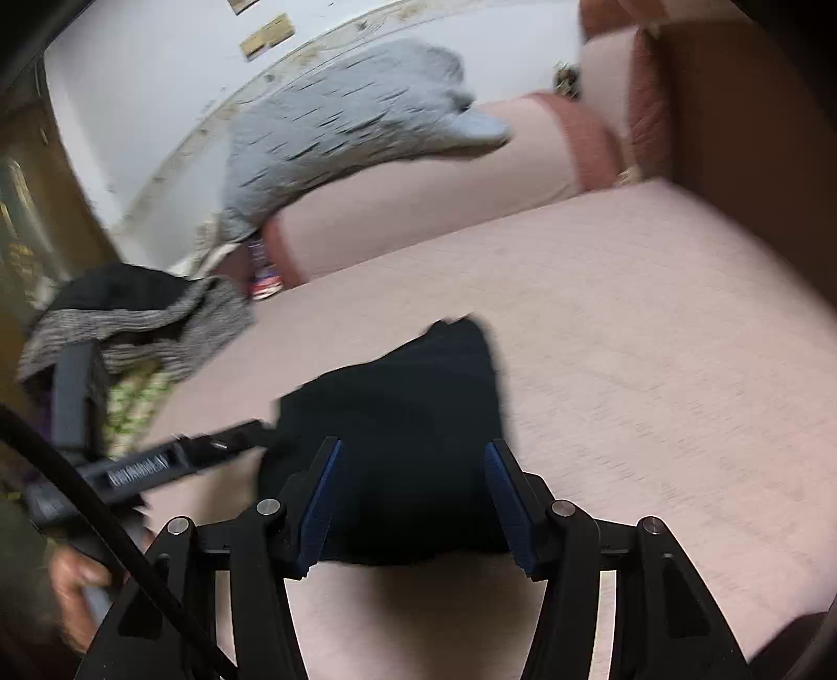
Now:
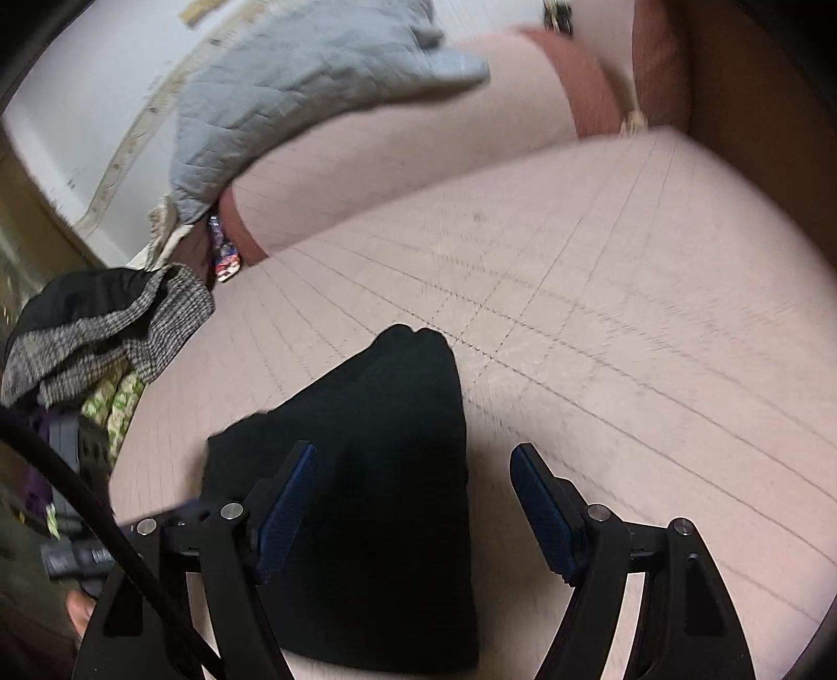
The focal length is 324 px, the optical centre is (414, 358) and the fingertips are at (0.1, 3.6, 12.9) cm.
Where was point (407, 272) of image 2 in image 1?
[438, 293]
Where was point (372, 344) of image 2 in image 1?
[417, 336]
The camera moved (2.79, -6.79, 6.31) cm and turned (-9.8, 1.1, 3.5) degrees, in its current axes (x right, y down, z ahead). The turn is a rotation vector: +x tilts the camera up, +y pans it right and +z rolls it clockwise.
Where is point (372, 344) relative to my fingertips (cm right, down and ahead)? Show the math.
In image 1: (417, 336)
Lens distortion: small
Without the rotation = (417, 336) rotated by (9.8, -1.1, -3.5) degrees = (408, 279)
Disparity in y = 279 - 344 = -65 px
Pixels from centre = 279 - 358 = -79 px
Depth = (focal length * move down - pixels from centre * move ahead) / disparity = (324 * (-6.79) - (-79) * 6.31) / (-65) = (-2199.96 - (-498.49)) / (-65) = -1701.47 / (-65) = 26.2 cm
Right of the camera = (x - centre x) * depth / focal length = (372 - 414) * 26.2 / 324 = -3.4 cm
Down from the camera = (y - centre y) * depth / focal length = (344 - 358) * 26.2 / 324 = -1.1 cm
From the fingertips = (right, down, depth) - fingertips = (-3.4, -1.1, 26.2) - (0.1, 3.6, 12.9) = (-3.5, -4.7, 13.3) cm
If I closed now, would that point be between the fingertips? no
